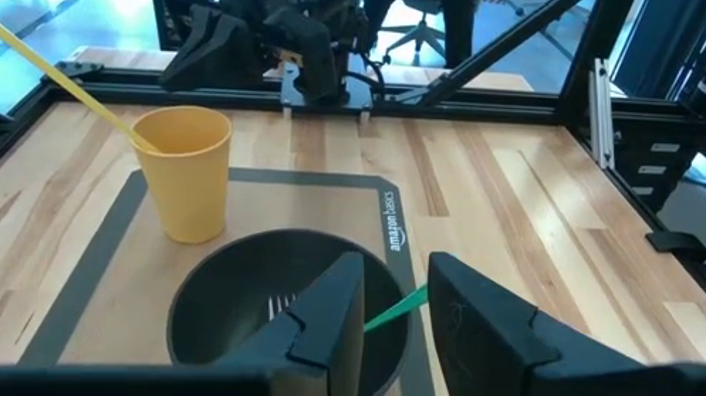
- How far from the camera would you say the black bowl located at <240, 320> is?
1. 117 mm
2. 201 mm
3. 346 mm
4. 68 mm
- 3
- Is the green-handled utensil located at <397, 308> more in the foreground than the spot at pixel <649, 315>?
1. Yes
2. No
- 1
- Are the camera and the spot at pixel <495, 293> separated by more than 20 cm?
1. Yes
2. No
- 2
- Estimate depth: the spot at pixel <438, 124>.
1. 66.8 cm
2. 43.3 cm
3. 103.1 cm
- 1
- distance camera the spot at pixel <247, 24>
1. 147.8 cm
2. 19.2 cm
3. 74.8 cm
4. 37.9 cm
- 4
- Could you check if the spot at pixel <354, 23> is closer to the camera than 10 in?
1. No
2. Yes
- 1
